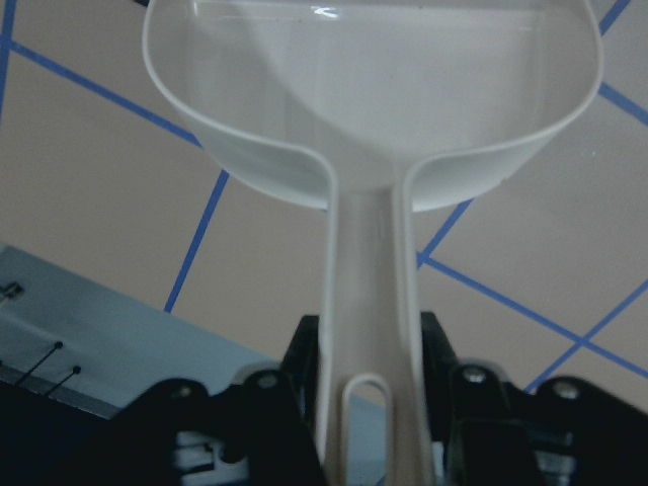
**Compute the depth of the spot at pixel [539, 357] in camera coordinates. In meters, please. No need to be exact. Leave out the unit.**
0.56

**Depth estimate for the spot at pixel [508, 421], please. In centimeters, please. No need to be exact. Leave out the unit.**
9

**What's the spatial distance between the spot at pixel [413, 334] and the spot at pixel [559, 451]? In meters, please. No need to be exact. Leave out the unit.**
0.05

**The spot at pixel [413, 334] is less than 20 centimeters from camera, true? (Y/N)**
Y

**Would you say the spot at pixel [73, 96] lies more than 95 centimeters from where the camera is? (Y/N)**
N

